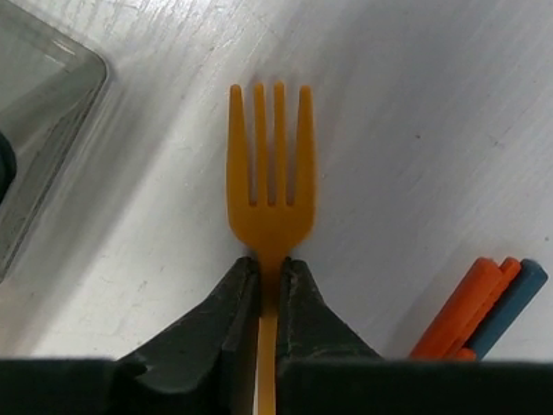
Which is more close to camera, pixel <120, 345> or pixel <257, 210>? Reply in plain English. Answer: Pixel <257, 210> is closest.
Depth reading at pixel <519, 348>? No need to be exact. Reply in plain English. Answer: Somewhere near 16 centimeters.
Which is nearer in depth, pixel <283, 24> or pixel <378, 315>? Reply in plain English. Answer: Pixel <283, 24> is the nearer one.
